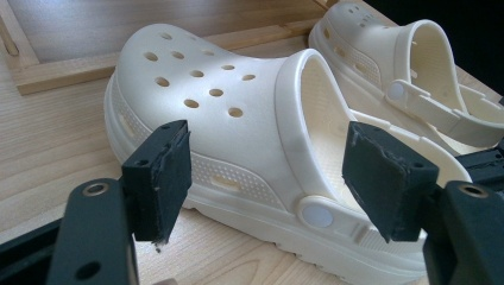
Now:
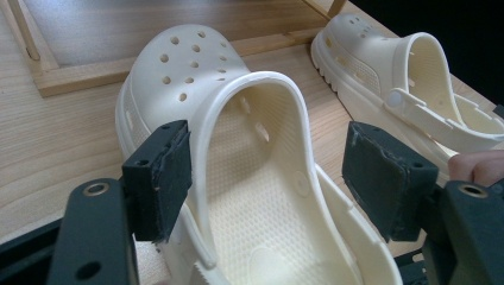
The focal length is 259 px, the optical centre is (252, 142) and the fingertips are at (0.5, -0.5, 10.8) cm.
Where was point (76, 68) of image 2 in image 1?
[58, 63]
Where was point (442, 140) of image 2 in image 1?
[448, 132]
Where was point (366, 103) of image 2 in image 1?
[366, 96]
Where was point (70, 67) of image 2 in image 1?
[52, 62]
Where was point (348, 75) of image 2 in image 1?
[347, 67]
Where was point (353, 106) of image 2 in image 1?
[353, 99]
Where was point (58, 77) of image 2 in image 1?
[39, 74]
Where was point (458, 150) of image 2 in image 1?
[465, 141]
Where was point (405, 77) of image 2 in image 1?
[408, 68]
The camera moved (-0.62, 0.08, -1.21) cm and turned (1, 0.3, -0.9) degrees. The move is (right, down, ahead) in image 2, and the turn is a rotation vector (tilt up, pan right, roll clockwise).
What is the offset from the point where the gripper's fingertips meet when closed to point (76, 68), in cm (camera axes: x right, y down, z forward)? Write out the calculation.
In image 1: (58, 63)
Lens distortion: small
With the camera's turn undone = (58, 63) rotated by (-1, -0.3, 0.9) degrees = (58, 65)
Shift in x = 58 - 76 = -18 px
Pixels from centre = 58 - 252 = -194 px
Depth = (focal length · move right - pixels from centre · move ahead) / shift = (259 · (-0.62) - (-194) · (-1.21)) / (-18) = (-160.58 - 234.74) / (-18) = -395.32 / (-18) = 22.0 cm
Right of the camera ≈ -15.1 cm
Down from the camera ≈ -6.4 cm
Offset = (right, down, depth) - fingertips = (-15.1, -6.4, 22.0) - (0.5, -0.5, 10.8) = (-15.6, -5.9, 11.2) cm
Is that point where the fingertips would close? no
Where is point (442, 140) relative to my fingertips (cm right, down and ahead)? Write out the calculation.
In image 1: (448, 132)
Lens distortion: small
With the camera's turn undone = (448, 132) rotated by (-1, -0.3, 0.9) degrees = (446, 140)
Shift in x = 446 - 442 = 4 px, too small to triangulate
Depth by eye ≈ 22.7 cm
Right of the camera ≈ 16.9 cm
Down from the camera ≈ -0.2 cm
Offset = (right, down, depth) - fingertips = (16.9, -0.2, 22.7) - (0.5, -0.5, 10.8) = (16.4, 0.3, 11.9) cm
Is that point where the fingertips would close? no
